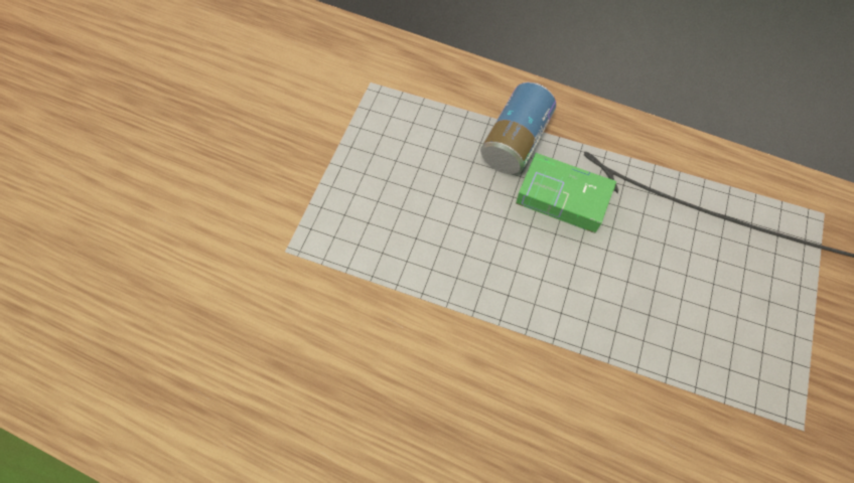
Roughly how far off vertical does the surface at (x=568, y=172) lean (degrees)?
90
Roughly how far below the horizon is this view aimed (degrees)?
66
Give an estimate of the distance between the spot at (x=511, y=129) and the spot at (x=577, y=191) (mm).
123
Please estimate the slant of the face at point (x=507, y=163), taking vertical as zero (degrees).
0
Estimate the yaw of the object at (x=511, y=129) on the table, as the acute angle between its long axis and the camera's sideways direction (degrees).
62
